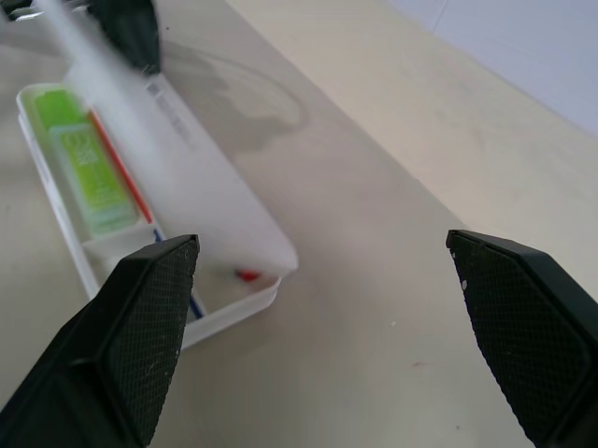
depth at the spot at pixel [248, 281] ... 19 cm
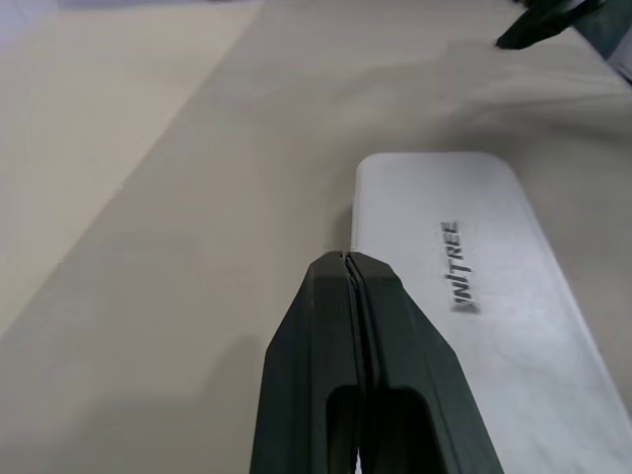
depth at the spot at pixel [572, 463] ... 10 cm
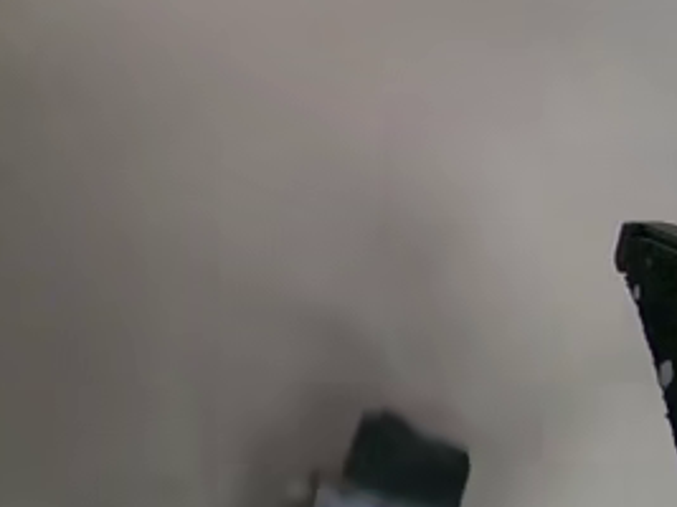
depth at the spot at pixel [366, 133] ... 15 cm
